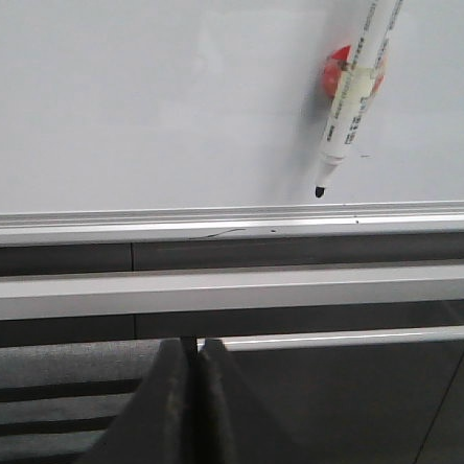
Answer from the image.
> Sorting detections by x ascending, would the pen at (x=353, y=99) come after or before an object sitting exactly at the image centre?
after
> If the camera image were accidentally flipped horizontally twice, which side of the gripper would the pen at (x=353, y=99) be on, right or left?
right
